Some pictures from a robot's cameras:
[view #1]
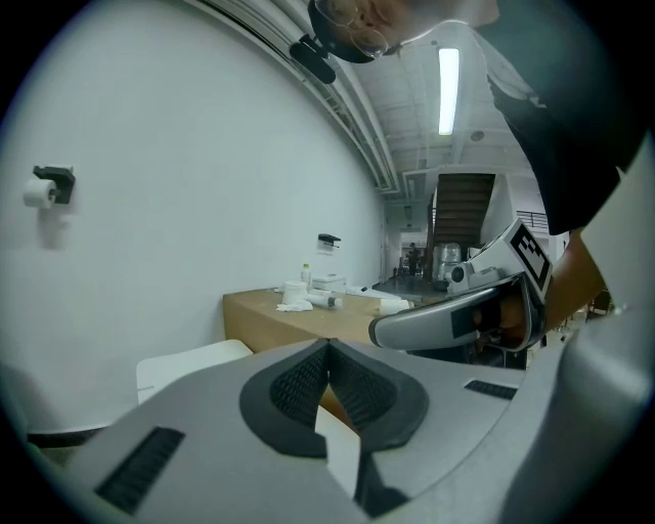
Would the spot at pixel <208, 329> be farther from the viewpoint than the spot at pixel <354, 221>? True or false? False.
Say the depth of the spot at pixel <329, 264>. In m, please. Approx. 1.57 metres.
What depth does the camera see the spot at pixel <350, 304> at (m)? Approx. 0.73 metres.
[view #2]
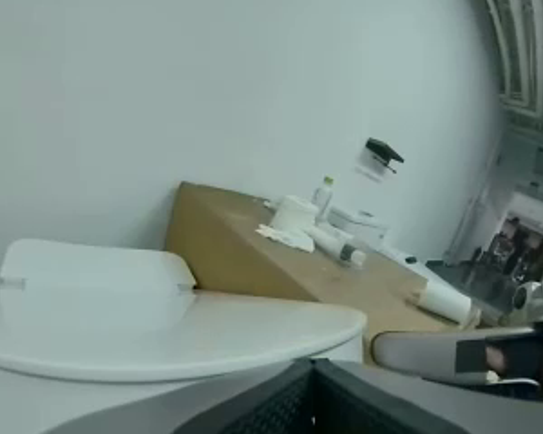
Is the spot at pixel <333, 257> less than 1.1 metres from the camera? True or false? True.
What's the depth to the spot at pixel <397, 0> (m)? Approx. 1.03 metres.
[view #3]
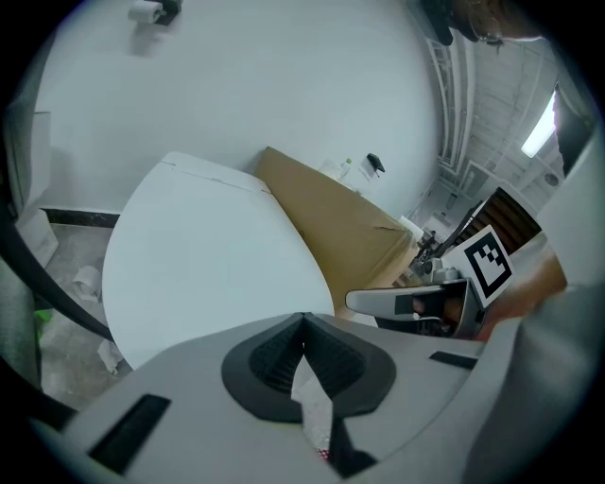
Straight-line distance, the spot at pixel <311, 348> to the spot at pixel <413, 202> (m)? Approx. 3.74 metres.
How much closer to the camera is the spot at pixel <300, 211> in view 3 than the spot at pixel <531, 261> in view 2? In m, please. 2.46 metres.
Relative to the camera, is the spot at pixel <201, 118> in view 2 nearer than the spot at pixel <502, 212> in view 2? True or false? True.
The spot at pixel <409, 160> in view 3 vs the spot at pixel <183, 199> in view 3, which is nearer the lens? The spot at pixel <183, 199> in view 3.
